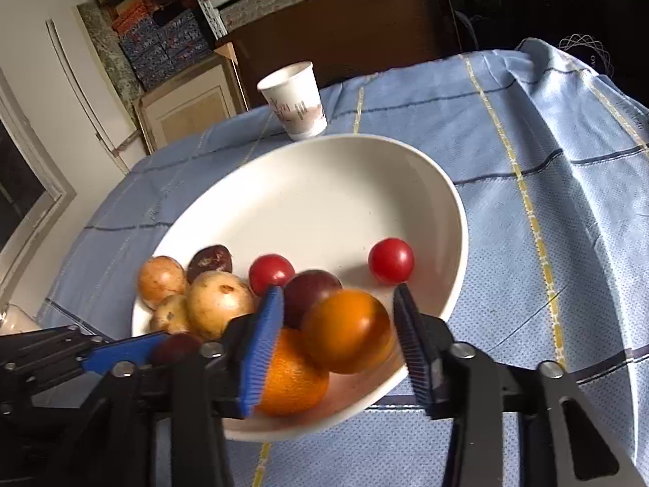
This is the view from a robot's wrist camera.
If a sensor reports each object's distance from the lens in meters, which reading would be lower, the red tomato located at column 391, row 259 or the white paper cup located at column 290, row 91?
[A] the red tomato
[B] the white paper cup
Answer: [A] the red tomato
In a horizontally flipped copy of this photo, which side would the white paper cup be on compared with the red tomato located at column 391, row 259, left or right?
[A] left
[B] right
Answer: [B] right
If a sensor reports each object's distance from the lens in meters, which reading would be lower, the white paper cup or the red tomato located at column 391, row 259?
[A] the red tomato
[B] the white paper cup
Answer: [A] the red tomato
If the white paper cup were stacked directly on top of the red tomato located at column 391, row 259, which way would the white paper cup have to shift sideways in the image: left or right?
[A] left
[B] right
Answer: [B] right
